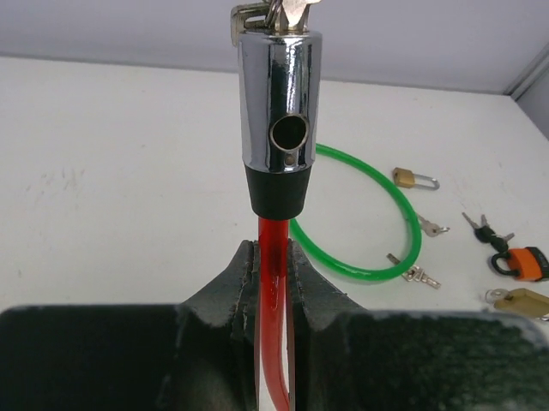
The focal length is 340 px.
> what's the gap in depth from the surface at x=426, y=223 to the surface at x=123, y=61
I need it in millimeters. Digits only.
98
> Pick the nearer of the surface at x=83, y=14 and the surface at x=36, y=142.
surface at x=36, y=142
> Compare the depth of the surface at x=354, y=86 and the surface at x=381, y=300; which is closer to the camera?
surface at x=381, y=300
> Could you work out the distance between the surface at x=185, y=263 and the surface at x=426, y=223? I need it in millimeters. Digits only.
324
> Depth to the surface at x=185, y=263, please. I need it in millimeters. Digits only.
362
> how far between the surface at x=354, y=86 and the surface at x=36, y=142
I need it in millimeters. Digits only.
518
